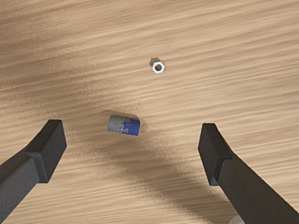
1. Quick one: depth of the nut @ [159, 70]? In inches, please. Just the number.
12.2
2. i need the depth for the battery @ [123, 125]
In inches, please. Just the number.
13.2
3. How far apart, point to point, are the battery @ [123, 125] and the nut @ [159, 70]? In inches, please. Just the number.
4.1
4. I'm trying to tell which is farther from the camera, the surface at [60, 23] or the surface at [186, 178].
surface at [186, 178]
5. distance camera the surface at [24, 124]
In inches, please. Just the number.
14.2
6. Along the camera's viewing axis, how much farther is the surface at [69, 166] than the surface at [297, 104]? In inches, please. Just the number.
2.5
7. Could you check if the surface at [187, 143] is closer to the camera than 30 in?
Yes
8. Is the camera more than 33 in away from the surface at [194, 207]?
No
